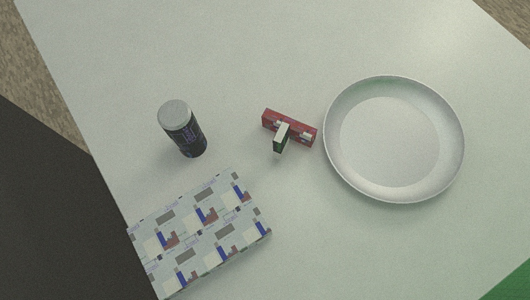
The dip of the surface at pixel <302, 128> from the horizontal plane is 0 deg.
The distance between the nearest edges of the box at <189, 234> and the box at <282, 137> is 7.6 centimeters.
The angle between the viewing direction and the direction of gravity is 21 deg.
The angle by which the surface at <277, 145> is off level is 89 deg.
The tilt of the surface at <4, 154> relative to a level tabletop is 90 deg.
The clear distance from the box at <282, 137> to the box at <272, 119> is 0.8 centimeters.
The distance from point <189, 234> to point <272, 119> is 23.8 centimeters.
